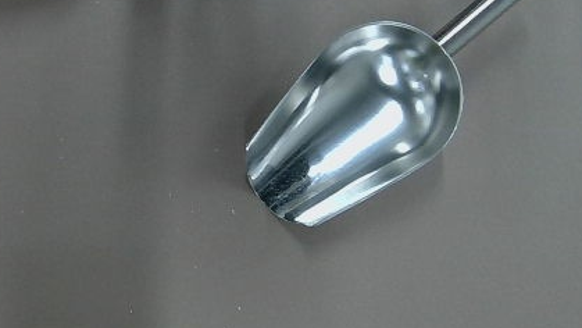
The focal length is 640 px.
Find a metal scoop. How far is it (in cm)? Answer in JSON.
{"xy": [363, 125], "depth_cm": 41.8}
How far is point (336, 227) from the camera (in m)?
0.430
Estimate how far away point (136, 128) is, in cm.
44.0
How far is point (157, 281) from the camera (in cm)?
42.1
